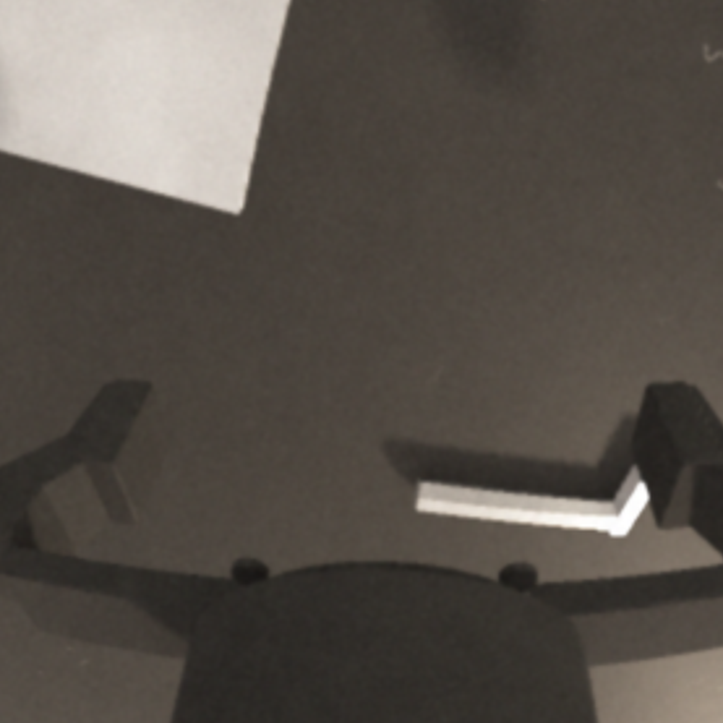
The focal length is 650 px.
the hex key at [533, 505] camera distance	183mm
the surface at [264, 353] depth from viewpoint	165mm
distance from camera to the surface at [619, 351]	156mm
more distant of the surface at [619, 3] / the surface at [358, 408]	the surface at [358, 408]
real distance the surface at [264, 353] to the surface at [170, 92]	70mm
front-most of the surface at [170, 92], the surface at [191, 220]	the surface at [170, 92]
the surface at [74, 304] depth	162mm
